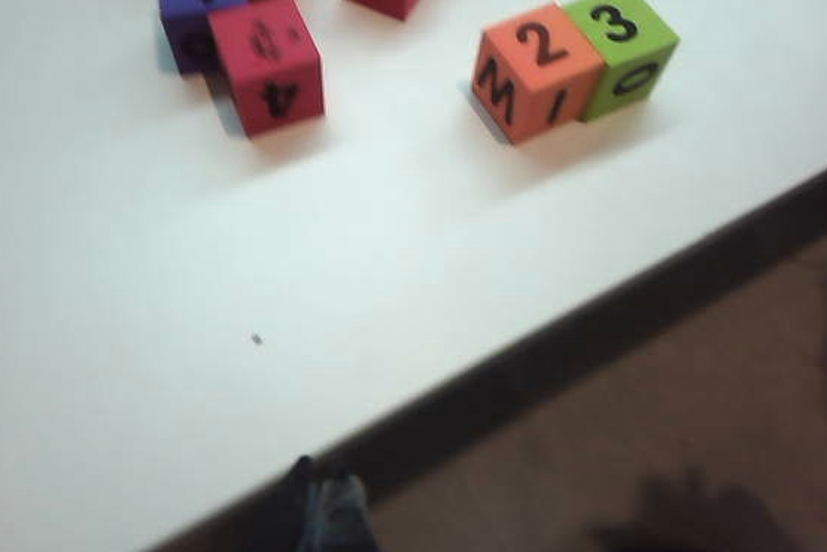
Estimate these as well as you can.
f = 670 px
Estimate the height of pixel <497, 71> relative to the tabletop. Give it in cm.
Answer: About 3.6 cm
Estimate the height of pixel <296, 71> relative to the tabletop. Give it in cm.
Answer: About 4.5 cm
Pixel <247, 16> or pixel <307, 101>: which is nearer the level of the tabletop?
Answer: Pixel <307, 101>
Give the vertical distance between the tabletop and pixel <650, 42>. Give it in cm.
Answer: About 5.0 cm
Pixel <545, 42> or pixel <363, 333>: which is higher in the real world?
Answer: Pixel <545, 42>
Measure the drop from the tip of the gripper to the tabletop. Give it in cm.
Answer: About 23.3 cm
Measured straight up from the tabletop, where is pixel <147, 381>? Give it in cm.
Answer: About 0.0 cm
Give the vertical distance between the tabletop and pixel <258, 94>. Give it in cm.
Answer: About 3.5 cm
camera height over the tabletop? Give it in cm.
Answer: About 33.5 cm
